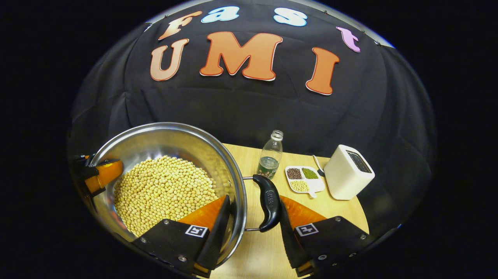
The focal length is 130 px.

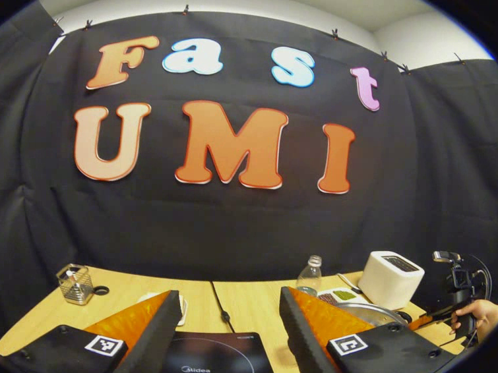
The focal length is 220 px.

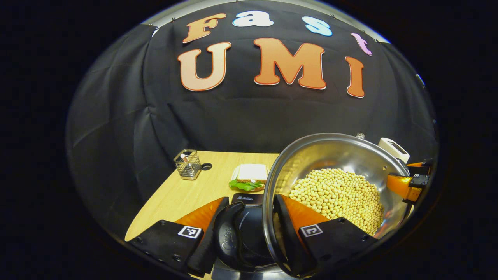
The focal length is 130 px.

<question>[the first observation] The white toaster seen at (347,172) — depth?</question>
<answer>Around 313 mm.</answer>
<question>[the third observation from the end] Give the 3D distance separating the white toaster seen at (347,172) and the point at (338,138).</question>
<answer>The distance is about 426 mm.</answer>
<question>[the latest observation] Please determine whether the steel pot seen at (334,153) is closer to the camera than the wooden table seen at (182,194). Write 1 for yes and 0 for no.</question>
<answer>1</answer>
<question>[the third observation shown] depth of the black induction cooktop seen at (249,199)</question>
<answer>I'd estimate 315 mm.</answer>
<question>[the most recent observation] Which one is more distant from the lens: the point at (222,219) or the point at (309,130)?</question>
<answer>The point at (309,130) lies farther out.</answer>
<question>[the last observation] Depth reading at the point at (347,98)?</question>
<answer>About 465 mm from the camera.</answer>
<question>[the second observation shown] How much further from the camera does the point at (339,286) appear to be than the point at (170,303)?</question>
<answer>About 543 mm further away.</answer>
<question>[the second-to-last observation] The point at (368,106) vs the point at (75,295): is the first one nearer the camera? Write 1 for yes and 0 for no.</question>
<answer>0</answer>
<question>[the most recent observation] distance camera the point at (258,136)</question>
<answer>Estimated at 670 mm.</answer>
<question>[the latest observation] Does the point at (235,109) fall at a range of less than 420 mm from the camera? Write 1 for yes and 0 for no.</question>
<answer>0</answer>
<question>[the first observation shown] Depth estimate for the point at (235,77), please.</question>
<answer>Somewhere near 502 mm.</answer>
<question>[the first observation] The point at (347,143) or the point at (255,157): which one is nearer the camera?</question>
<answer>the point at (255,157)</answer>
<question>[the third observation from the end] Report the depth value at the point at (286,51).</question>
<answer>Close to 416 mm.</answer>
